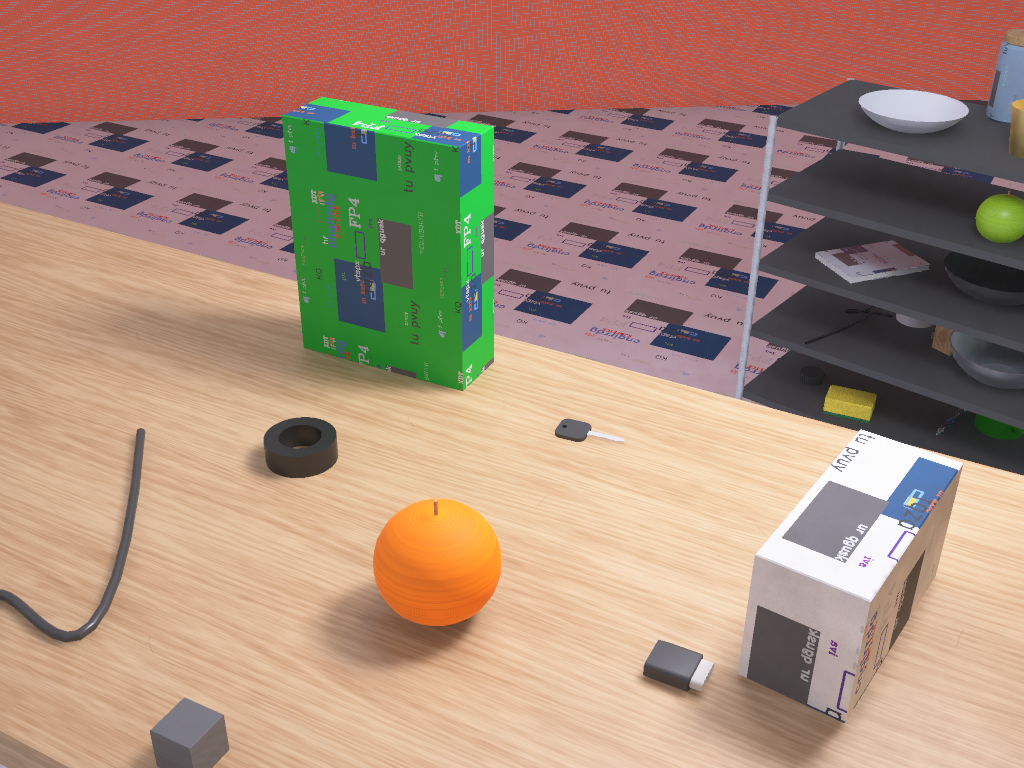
1. Report the depth value at the surface at (x=678, y=393). [millimeters] Digits only.
971
2. Range to the cube near (x=189, y=737) in millimeters? Digits only.
614
3. What's the camera's distance to the key near (x=581, y=432) in millimeters? Digits only.
913
4. Could you check if the box near (x=847, y=572) is closer to the camera than 400 millimetres?
No
